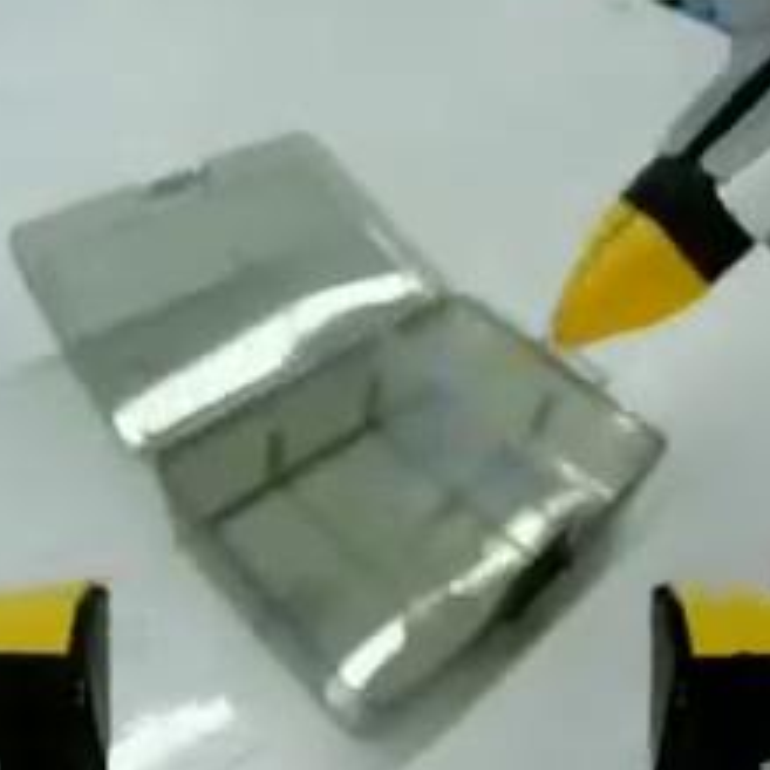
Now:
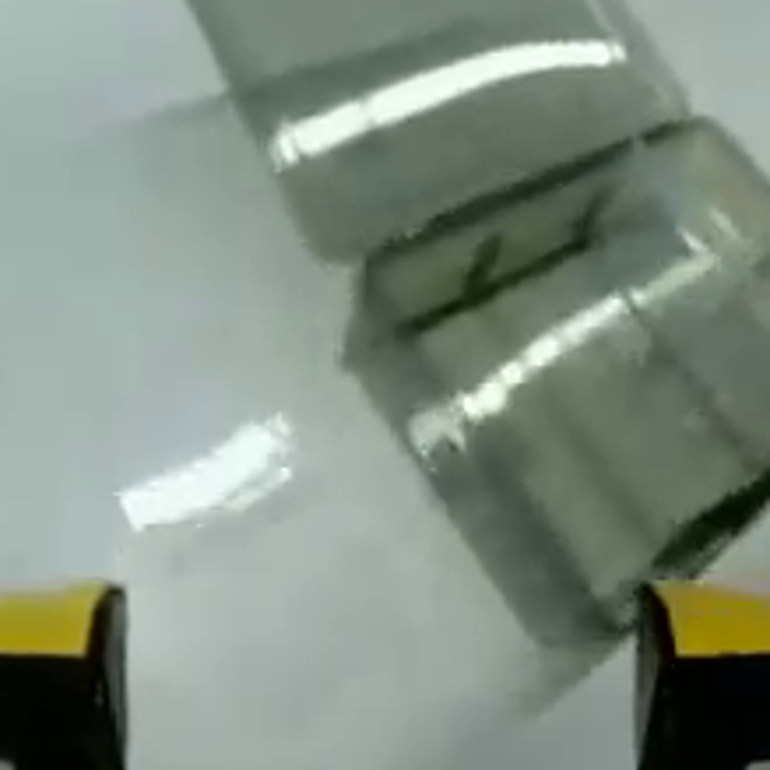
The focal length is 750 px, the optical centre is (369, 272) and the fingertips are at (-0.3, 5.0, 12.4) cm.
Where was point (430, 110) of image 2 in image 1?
[222, 334]
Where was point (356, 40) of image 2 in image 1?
[156, 292]
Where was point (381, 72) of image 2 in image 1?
[178, 313]
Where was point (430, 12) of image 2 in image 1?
[218, 254]
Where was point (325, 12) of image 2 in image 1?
[129, 272]
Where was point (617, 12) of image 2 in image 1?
[381, 222]
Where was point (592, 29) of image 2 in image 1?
[362, 241]
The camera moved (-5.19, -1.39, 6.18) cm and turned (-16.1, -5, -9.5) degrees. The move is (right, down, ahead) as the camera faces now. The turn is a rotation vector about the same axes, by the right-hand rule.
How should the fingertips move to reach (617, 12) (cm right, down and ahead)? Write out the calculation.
In image 1: (381, 222)
Lens distortion: too large to triangulate
Estimated depth: about 27.9 cm
Right of the camera: about 10.0 cm
Down from the camera: about -10.6 cm
From the fingertips = (right, down, depth) - fingertips = (10.0, -10.6, 27.9) - (-0.3, 5.0, 12.4) = (10.3, -15.6, 15.5) cm
Is that point where the fingertips would close? no
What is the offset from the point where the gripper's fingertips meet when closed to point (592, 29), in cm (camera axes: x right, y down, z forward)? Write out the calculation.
In image 1: (362, 241)
Lens distortion: too large to triangulate
Estimated depth: about 27.7 cm
Right of the camera: about 8.9 cm
Down from the camera: about -9.6 cm
From the fingertips = (right, down, depth) - fingertips = (8.9, -9.6, 27.7) - (-0.3, 5.0, 12.4) = (9.2, -14.6, 15.3) cm
Is that point where the fingertips would close? no
